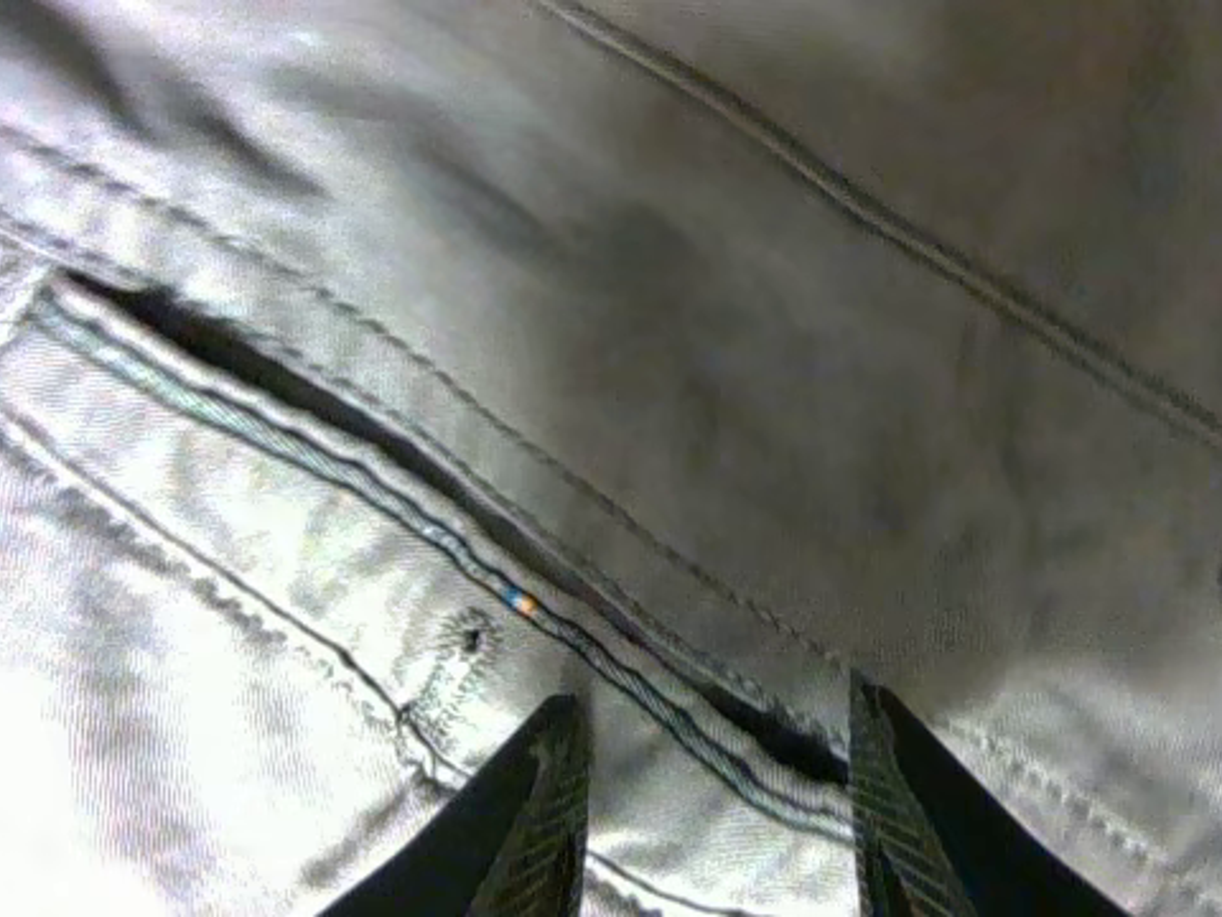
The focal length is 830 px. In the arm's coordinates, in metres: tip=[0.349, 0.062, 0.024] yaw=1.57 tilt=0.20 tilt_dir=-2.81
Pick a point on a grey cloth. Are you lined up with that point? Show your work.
Grey cloth: at (933, 340)
Spot straight below the gripper: (723, 666)
Error right in the image ≈ 0.028 m
Error up in the image ≈ 0.045 m
Image right, in the arm's axes = (cos(yaw), sin(yaw)) = (cos(1.57), sin(1.57)) = (0.001, 1.000)
Image up, in the arm's axes = (-sin(yaw), cos(yaw)) = (-1.000, 0.001)
Move = error right · image right + error up · image up = 0.028 · (0.001, 1.000) + 0.045 · (-1.000, 0.001) = (-0.045, 0.028) m
New position = tip + move = (0.349, 0.062) + (-0.045, 0.028) = (0.304, 0.090) m
Length of the move = √((-0.045)² + 0.028²) = 0.053 m
Lined up (within 0.02 m)? 0.053 ≥ 0.02, so no
